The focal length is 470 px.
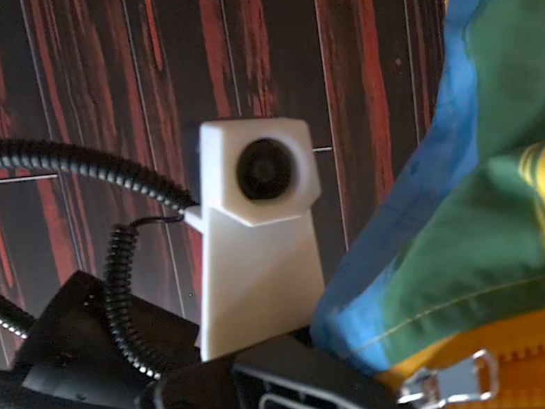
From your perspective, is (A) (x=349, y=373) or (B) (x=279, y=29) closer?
(A) (x=349, y=373)

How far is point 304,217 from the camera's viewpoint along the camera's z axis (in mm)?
183

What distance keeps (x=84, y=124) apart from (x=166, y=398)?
1.928 ft

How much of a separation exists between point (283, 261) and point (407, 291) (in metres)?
0.07

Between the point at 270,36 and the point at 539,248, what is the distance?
1.931ft

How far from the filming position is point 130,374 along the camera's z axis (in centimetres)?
22.6

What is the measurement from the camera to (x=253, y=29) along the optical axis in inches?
25.52

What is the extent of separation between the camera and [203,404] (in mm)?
156

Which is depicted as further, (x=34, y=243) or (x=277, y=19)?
(x=34, y=243)

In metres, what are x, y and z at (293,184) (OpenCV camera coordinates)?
(0.009, -0.006, 0.171)

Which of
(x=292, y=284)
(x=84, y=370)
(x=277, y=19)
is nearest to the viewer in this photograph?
(x=292, y=284)

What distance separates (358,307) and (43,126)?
0.65m

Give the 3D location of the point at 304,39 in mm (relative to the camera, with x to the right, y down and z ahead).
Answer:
(48, -193, 637)

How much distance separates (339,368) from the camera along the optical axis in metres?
0.13

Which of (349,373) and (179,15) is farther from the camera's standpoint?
(179,15)

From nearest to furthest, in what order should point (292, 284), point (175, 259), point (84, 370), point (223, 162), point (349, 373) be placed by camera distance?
point (349, 373) < point (223, 162) < point (292, 284) < point (84, 370) < point (175, 259)

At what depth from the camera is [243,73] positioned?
0.65m

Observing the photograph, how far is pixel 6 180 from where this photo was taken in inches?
28.19

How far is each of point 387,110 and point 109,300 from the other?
0.47 meters

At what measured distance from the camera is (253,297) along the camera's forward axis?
7.17 inches

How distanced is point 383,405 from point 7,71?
70.2 cm

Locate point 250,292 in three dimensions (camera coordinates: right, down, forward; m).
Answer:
(-0.006, 0.031, 0.182)

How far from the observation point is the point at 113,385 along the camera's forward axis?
22.5 centimetres
